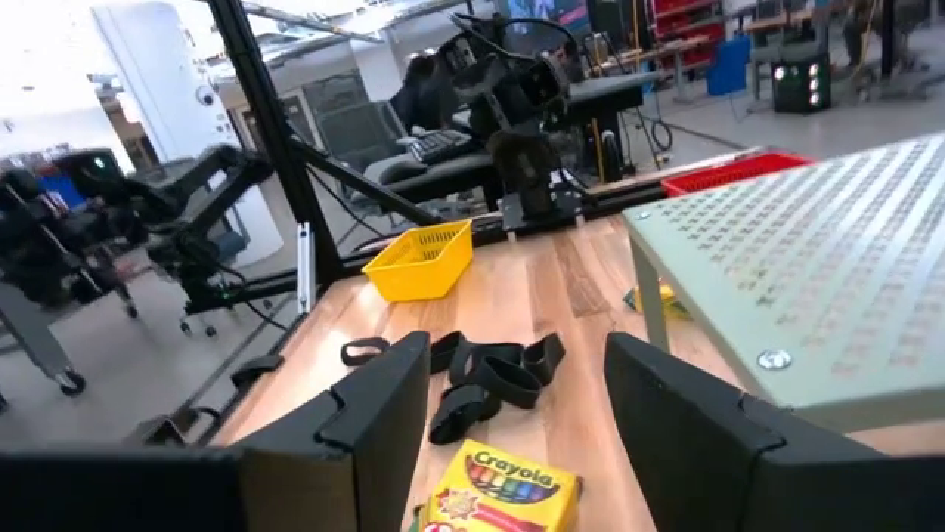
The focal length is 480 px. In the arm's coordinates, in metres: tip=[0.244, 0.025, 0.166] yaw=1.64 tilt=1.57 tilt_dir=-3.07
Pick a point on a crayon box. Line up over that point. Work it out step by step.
Crayon box: at (499, 494)
Spot straight below the gripper: (561, 518)
Gap right in the picture ~ -0.034 m
Gap up in the picture ~ 0.110 m
Picture right, in the arm's axes = (cos(yaw), sin(yaw)) = (cos(1.64), sin(1.64)) = (-0.069, 0.998)
Picture up, in the arm's axes = (-sin(yaw), cos(yaw)) = (-0.998, -0.069)
Move = gap right * picture right + gap up * picture up = -0.034 * (-0.069, 0.998) + 0.110 * (-0.998, -0.069) = (-0.107, -0.042) m
Target = tip + move = (0.244, 0.025) + (-0.107, -0.042) = (0.137, -0.017) m
Distance to move = sqrt((-0.107)**2 + (-0.042)**2) = 0.115 m
Lined up before the move (within 0.02 m)? 0.115 >= 0.02, so no
